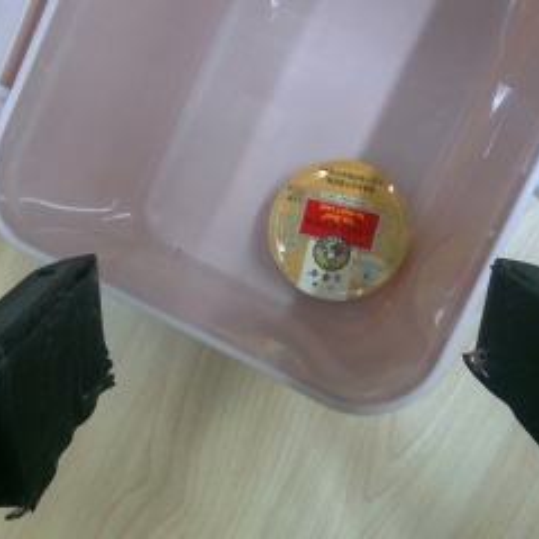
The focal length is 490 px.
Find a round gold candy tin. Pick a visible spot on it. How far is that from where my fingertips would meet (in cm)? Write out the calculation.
Where the fingertips would meet: at (288, 302), depth ≈ 11.4 cm
Round gold candy tin: at (340, 225), depth ≈ 24.4 cm
Forward = object depth − fingertip depth = 24.4 − 11.4 = 13.0 cm
Right of the fingertips ≈ 3.7 cm
Down from the fingertips ≈ -3.0 cm
Total distance = √(forward² + right² + down²) = √(13.0² + 3.7² + (-3.0)²) = 13.8 cm
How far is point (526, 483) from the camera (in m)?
0.26
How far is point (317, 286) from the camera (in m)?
0.25
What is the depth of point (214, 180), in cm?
27.0
